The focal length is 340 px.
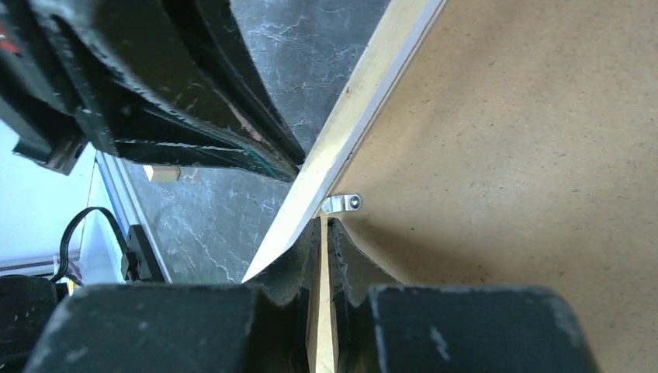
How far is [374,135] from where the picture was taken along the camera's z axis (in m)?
0.143

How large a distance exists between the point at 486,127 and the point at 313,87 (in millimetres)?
100

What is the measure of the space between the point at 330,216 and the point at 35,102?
115 mm

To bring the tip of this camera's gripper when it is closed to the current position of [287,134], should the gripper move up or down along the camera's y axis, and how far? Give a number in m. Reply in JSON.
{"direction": "up", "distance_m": 0.041}

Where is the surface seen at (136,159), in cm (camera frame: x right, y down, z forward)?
(-8.3, -1.2, 14.4)

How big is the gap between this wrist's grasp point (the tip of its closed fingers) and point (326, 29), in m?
0.103

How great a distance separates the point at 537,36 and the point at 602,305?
79 millimetres

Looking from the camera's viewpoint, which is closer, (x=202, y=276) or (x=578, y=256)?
(x=578, y=256)

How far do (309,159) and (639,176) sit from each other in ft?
0.373

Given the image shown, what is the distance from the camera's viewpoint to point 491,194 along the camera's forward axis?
0.110m

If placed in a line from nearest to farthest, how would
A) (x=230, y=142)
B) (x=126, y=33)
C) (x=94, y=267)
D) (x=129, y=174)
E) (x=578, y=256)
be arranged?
(x=126, y=33), (x=578, y=256), (x=230, y=142), (x=129, y=174), (x=94, y=267)

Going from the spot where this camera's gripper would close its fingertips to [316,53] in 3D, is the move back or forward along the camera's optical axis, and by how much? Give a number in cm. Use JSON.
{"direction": "forward", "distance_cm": 3.2}

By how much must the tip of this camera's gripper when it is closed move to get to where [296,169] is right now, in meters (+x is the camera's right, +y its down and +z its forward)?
(-0.013, -0.026, 0.014)

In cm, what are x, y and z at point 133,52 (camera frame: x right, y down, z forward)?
(-4.4, -3.1, 7.6)

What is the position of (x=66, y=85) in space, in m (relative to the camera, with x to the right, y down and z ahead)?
(-0.066, -0.026, 0.085)

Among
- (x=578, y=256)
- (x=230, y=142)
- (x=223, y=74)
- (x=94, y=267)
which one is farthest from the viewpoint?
(x=94, y=267)

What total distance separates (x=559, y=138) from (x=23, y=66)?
0.454ft

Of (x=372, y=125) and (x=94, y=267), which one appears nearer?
(x=372, y=125)

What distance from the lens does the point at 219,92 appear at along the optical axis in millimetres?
113

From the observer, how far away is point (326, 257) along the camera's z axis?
0.321 feet

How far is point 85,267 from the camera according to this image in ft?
1.867

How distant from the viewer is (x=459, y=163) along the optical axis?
117 mm

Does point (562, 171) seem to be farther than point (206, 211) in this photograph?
No

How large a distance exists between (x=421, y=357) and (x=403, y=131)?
112mm

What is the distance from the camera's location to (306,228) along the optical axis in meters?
0.129

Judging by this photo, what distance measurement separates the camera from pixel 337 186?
0.154 metres

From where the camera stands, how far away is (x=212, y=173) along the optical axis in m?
0.264
